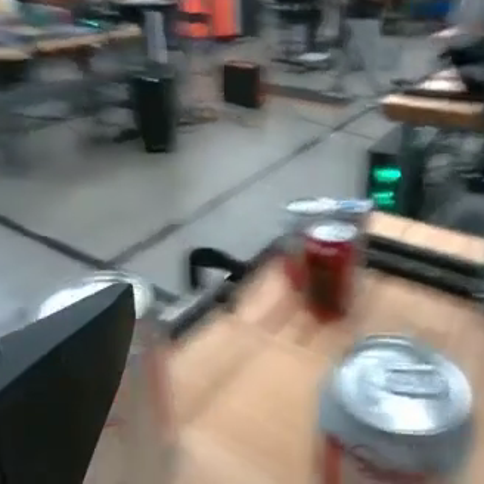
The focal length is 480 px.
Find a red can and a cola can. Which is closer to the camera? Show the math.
Red can: pixel (329, 235), depth ≈ 59.6 cm
Cola can: pixel (307, 210), depth ≈ 65.9 cm
Compare the depths: 59.6 < 65.9
Closer to the camera: red can
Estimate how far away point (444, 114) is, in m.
1.639
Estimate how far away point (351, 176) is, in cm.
324.3
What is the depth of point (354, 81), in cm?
539.8
